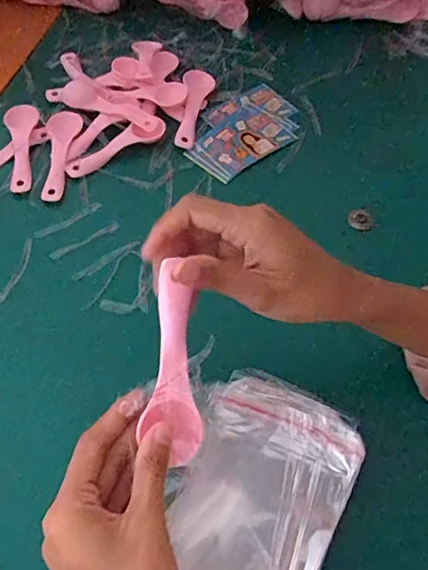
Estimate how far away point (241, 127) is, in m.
0.550
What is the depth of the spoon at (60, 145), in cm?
53.8
